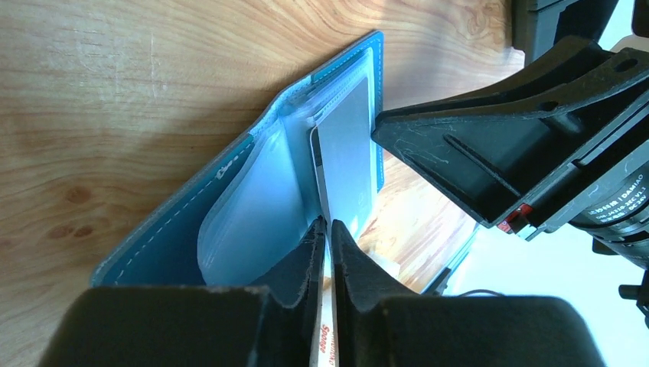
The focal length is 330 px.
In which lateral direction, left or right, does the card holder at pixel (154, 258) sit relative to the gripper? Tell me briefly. Looks like left.
